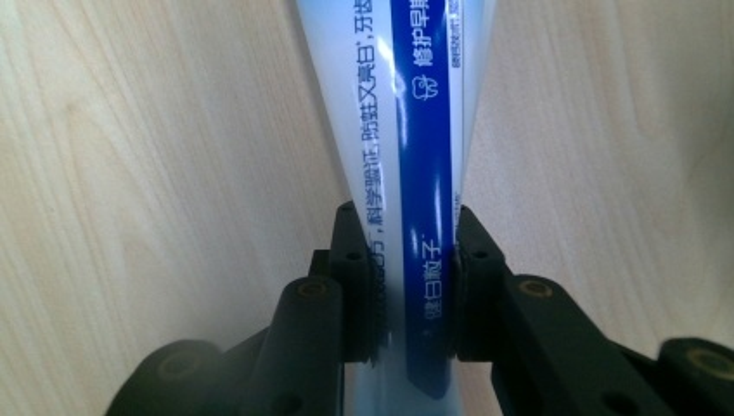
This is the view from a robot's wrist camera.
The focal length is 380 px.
Input: The toothpaste tube at column 407, row 130 is how far from the camera? Measure in centimetres.
Output: 7.6 centimetres
Input: So how much further back is the surface at column 54, row 84 than the surface at column 399, row 182, then? Measure in centimetres.
Output: 3.3 centimetres
Input: Judging from the image, how far is the surface at column 68, row 155 from the toothpaste tube at column 407, row 130? Measure in centimetres.
Output: 10.7 centimetres
Input: please estimate depth for the surface at column 715, row 247
Measure in centimetres.
Output: 11.8 centimetres
Input: At what distance from the camera does the surface at column 528, row 201 appear? Measure in centimetres.
Output: 11.6 centimetres
Input: Find the depth of the surface at column 68, row 155. Measure in centimetres.
Output: 11.4 centimetres
